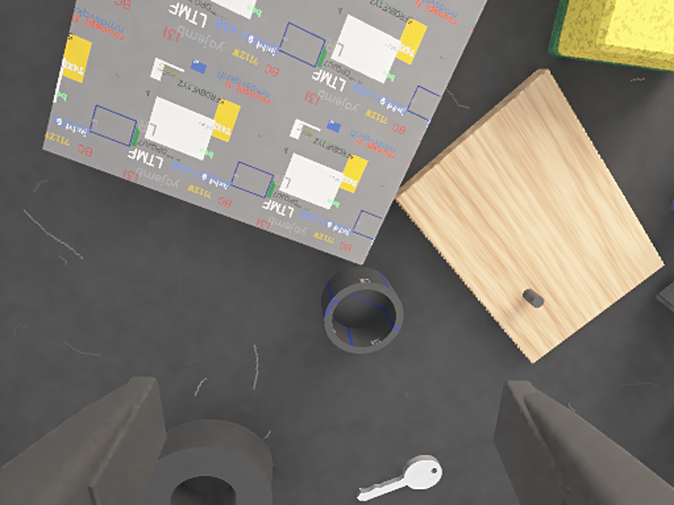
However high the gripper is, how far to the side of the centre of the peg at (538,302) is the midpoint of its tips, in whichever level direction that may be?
10.6 cm
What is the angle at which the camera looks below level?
69 deg
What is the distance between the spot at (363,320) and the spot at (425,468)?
10.3 cm
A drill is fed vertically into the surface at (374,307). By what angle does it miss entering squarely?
0 deg
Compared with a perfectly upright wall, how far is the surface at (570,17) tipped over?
3 deg
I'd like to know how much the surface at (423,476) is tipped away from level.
1 deg
